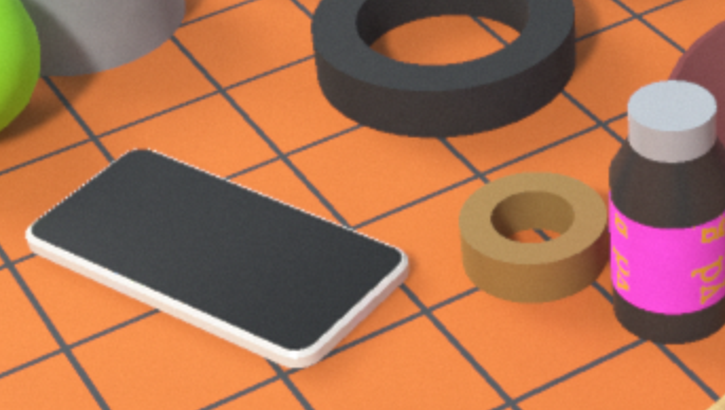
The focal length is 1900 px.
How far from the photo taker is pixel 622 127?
2.585 feet

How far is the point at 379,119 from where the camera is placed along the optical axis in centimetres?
79.9

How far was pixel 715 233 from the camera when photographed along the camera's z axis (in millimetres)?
654

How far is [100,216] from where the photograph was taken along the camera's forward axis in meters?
0.76

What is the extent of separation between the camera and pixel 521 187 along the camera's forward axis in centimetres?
73.2

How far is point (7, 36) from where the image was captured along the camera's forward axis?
793 millimetres

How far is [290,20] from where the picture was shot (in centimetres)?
88.0

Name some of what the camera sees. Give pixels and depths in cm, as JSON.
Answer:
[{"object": "phone", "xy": [220, 256], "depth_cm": 73.4}]

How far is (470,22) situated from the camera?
864 mm
